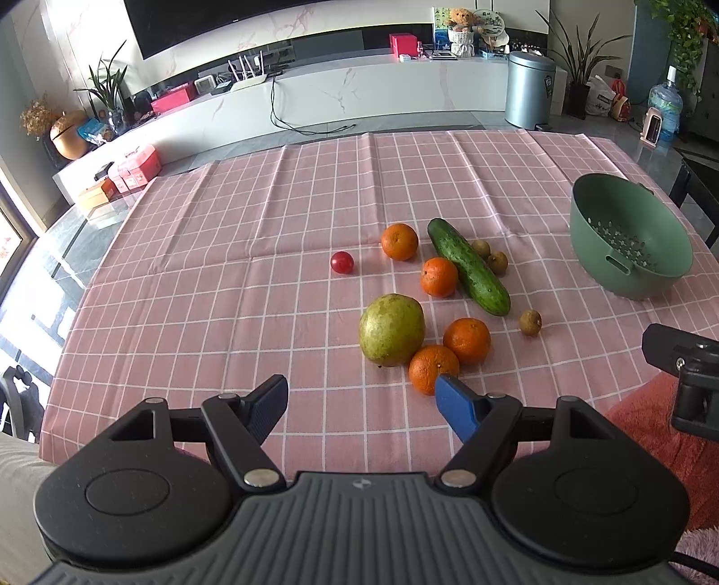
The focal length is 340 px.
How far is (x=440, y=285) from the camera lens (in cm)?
35.0

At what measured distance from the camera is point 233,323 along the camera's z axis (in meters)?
0.39

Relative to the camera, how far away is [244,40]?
54.48 inches

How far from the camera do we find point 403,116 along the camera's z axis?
5.252ft

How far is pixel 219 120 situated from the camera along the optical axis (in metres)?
1.54

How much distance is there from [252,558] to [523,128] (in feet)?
6.22

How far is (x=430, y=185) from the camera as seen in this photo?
50.5 cm

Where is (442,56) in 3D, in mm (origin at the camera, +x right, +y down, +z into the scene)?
(440, -1316, 1416)

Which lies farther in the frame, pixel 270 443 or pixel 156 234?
pixel 156 234

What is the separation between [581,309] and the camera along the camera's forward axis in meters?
0.34

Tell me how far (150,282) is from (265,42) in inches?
68.07

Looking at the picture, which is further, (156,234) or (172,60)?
(172,60)

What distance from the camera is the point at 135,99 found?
154.0 cm

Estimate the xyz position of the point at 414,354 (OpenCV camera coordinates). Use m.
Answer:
(0.049, 0.050, 0.303)

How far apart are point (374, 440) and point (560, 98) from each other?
2130 millimetres

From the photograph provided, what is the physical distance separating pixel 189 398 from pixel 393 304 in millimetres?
249

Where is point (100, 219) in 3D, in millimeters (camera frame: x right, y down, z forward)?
(-1568, -485, 1521)

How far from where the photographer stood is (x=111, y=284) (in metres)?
0.47

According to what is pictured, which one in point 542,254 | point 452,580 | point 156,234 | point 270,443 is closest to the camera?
point 452,580

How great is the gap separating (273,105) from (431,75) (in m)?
0.85

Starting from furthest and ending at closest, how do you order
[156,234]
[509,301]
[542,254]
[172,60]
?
[172,60] → [156,234] → [542,254] → [509,301]

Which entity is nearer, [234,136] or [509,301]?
[509,301]

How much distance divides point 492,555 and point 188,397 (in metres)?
0.37
